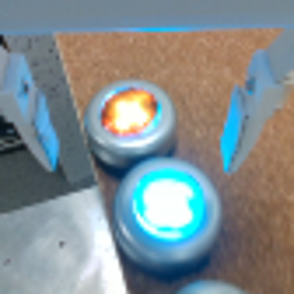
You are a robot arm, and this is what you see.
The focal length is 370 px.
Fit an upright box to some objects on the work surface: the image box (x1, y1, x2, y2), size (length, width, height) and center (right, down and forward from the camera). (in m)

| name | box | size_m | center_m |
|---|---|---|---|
| round silver canister | [112, 158, 220, 273] | [0.069, 0.067, 0.041] | [0.014, 0.048, 0.240] |
| round silver canister | [84, 80, 175, 168] | [0.066, 0.065, 0.040] | [-0.012, -0.012, 0.280] |

